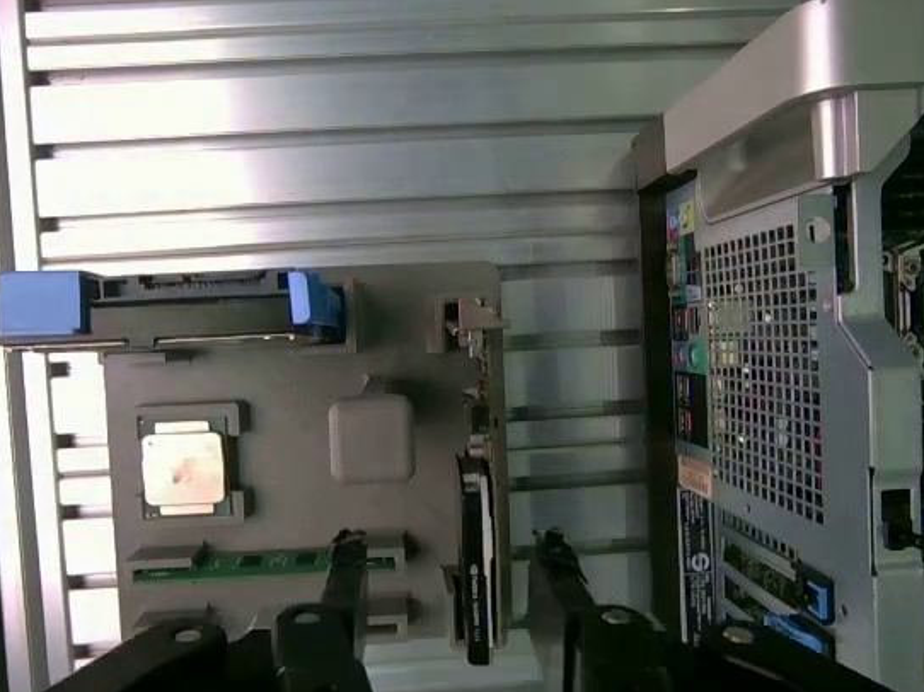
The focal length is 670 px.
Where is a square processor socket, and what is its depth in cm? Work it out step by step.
Location: (179, 462)
Edge pixels: (182, 432), (185, 514)
Span in the image = √((185 − 182)² + (514 − 432)²) = 82 px
True span ≈ 4.4 cm
Depth = focal length × true span ÷ span in the image = 670 × 4.4 ÷ 82 = 36.0 cm
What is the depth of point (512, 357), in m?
0.378
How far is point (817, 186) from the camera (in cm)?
23.0
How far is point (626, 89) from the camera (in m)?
0.372
